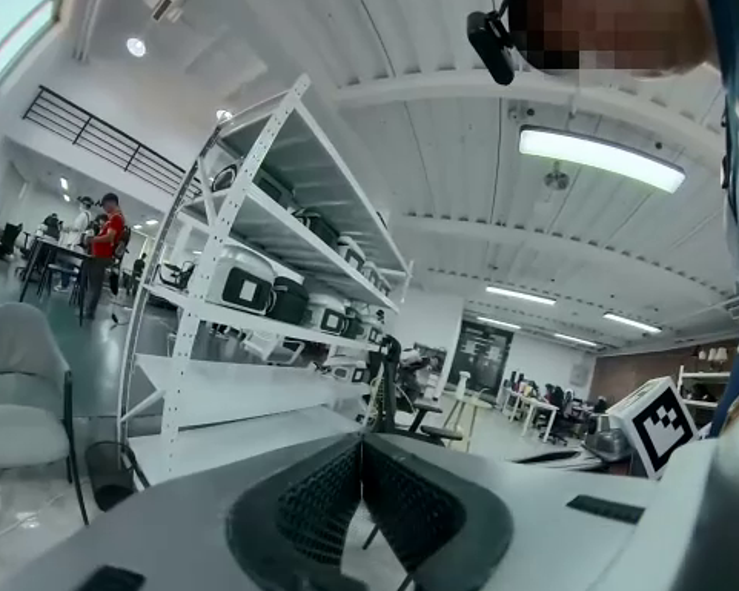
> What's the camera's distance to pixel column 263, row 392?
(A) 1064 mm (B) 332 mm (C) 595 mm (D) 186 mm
A
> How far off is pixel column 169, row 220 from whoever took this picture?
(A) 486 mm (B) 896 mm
B
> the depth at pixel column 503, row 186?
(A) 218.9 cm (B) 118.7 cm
A
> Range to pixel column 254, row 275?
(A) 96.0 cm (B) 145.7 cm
A
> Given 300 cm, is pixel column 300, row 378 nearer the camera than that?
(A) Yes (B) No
A
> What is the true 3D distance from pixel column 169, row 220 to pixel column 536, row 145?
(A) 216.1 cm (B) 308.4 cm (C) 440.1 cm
A
